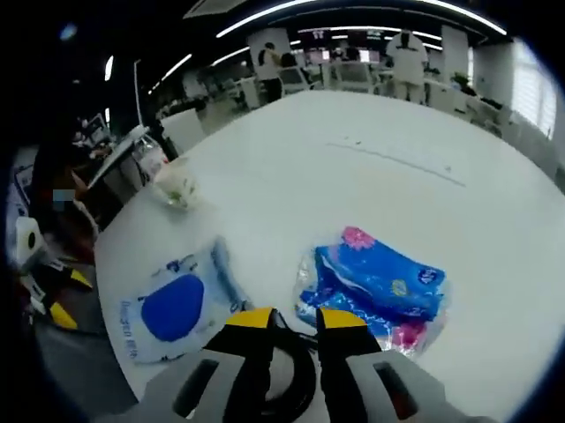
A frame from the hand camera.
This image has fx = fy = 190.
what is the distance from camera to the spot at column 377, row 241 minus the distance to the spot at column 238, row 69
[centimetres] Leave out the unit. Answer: -300.1
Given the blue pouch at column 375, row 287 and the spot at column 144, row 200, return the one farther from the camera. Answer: spot at column 144, row 200
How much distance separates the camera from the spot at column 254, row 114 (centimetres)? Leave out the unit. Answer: 65.6
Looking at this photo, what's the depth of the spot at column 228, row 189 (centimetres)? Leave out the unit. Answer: 32.3
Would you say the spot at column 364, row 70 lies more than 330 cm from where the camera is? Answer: no
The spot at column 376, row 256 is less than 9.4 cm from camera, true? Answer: no
